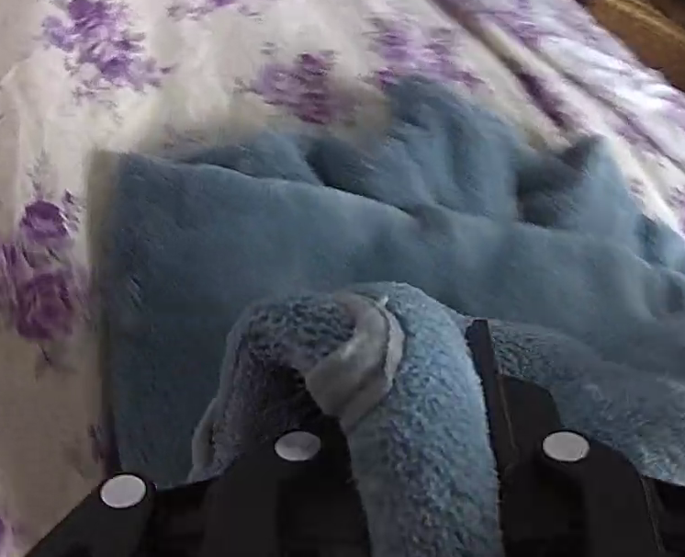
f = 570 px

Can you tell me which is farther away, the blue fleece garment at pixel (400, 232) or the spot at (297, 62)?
My answer is the spot at (297, 62).

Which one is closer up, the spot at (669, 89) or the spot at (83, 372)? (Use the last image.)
The spot at (83, 372), by the look of it.

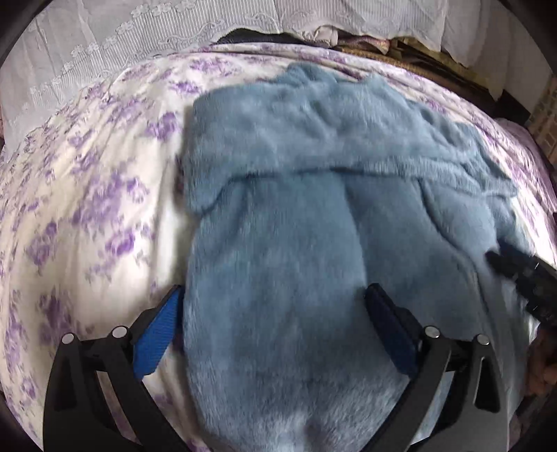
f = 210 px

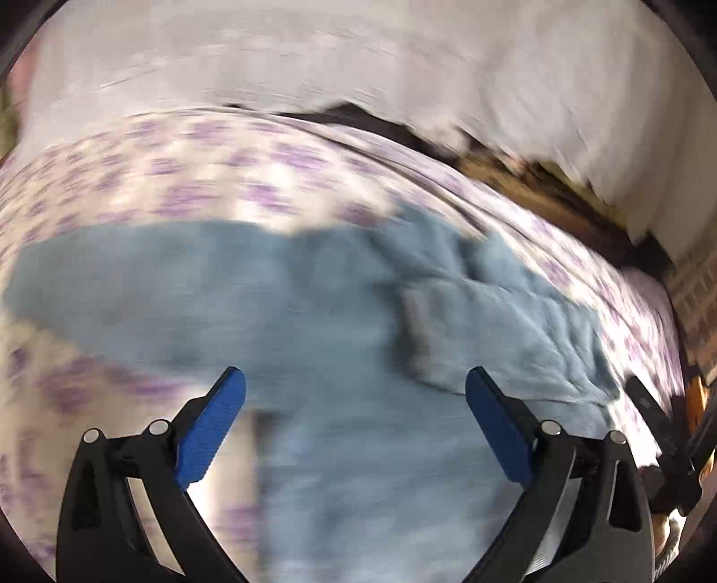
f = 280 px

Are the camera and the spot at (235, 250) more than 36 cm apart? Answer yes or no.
no

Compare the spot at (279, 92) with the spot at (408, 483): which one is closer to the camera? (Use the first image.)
the spot at (408, 483)

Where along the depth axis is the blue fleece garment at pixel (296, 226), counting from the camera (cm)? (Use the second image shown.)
The depth is 10.9 cm.

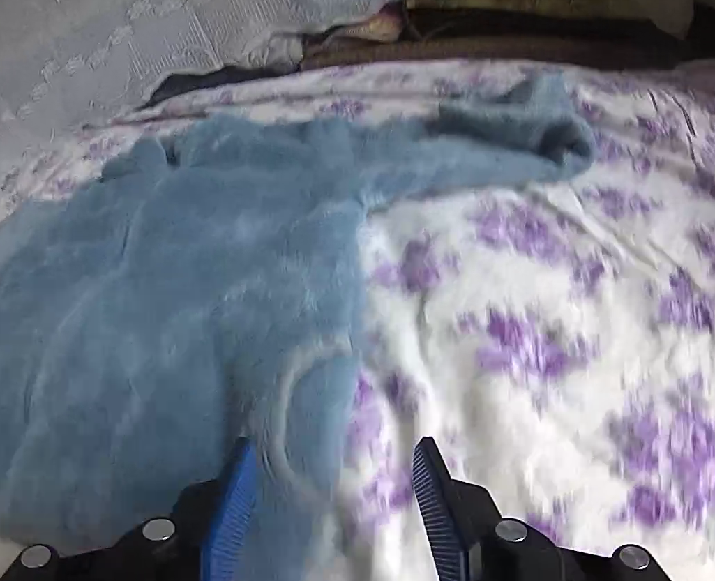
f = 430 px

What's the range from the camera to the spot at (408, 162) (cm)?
The depth is 29.9 cm.

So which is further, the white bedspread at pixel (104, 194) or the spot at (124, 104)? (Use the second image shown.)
The spot at (124, 104) is deeper.

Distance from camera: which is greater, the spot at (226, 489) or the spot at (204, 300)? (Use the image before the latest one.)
The spot at (204, 300) lies farther out.

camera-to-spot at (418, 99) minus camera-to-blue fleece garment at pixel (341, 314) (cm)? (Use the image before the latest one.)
The spot at (418, 99) is 24.9 cm farther back.

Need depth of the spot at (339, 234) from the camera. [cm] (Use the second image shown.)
Somewhere near 11.1 cm.

